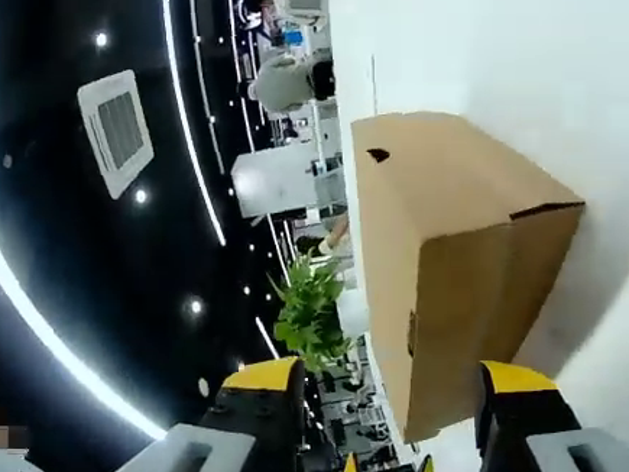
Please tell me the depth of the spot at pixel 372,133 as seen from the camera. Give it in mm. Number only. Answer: 201
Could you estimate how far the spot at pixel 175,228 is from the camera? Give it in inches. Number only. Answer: 145.1
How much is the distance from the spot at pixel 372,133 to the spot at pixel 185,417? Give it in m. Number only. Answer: 3.854
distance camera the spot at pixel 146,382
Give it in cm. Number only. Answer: 252.2
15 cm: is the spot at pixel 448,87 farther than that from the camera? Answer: yes
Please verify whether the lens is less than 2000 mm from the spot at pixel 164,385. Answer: no
